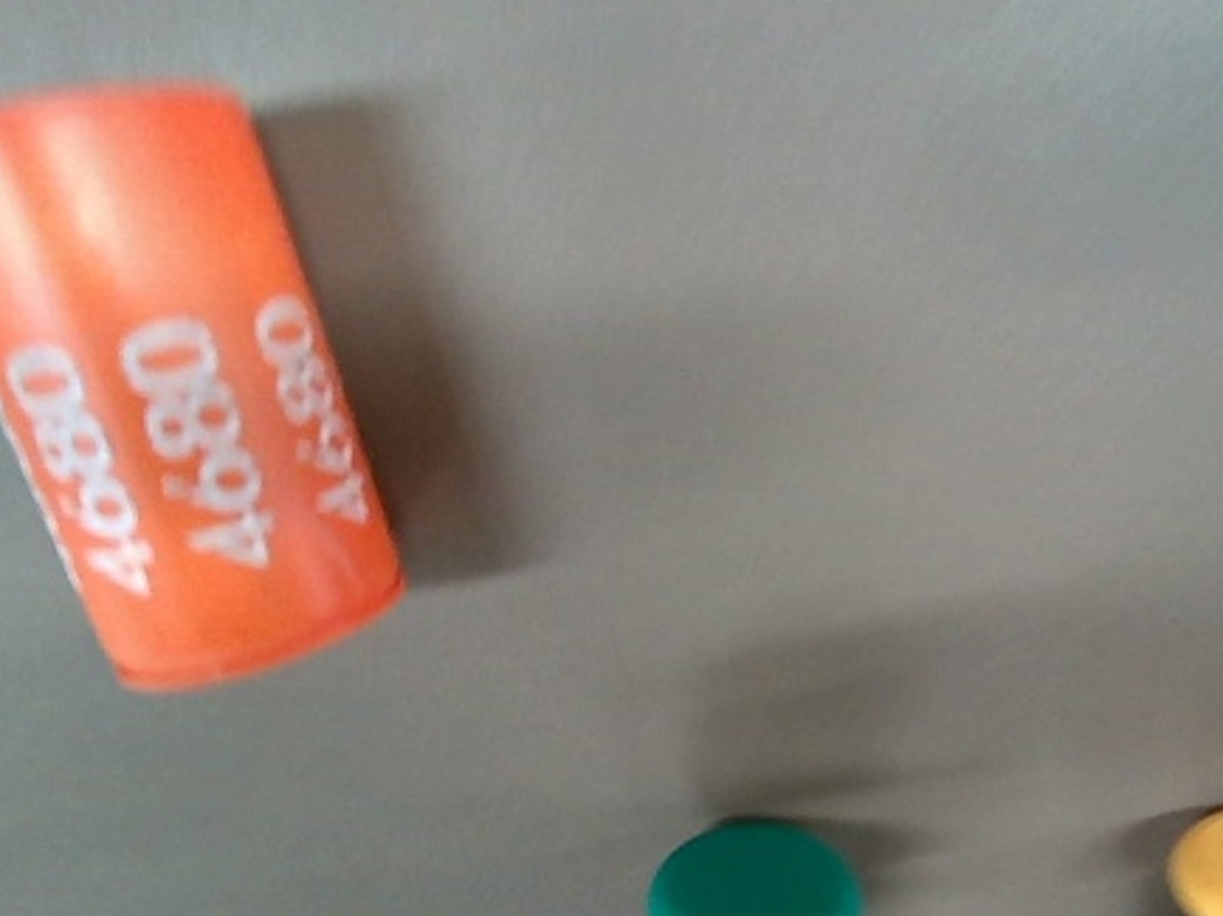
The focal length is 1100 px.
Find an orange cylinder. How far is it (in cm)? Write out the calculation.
Pixel: (105, 238)
Endpoints: (53, 94), (252, 672)
Size in the image = √((252 − 53)² + (672 − 94)²) = 611 px
Real size ≈ 8.3 cm
Distance = focal length × real size ÷ size in the image = 1100 × 8.3 ÷ 611 = 14.9 cm
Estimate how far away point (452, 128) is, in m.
0.173
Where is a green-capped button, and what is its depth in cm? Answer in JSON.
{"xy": [756, 900], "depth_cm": 19.6}
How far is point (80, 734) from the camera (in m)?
0.214
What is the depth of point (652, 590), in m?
0.197
